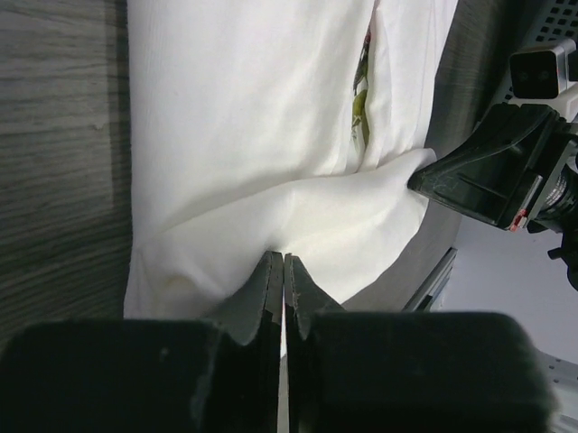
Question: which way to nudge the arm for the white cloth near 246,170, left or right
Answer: Confirmed: left.

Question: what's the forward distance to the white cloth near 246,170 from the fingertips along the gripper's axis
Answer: It's 0.6 inches.

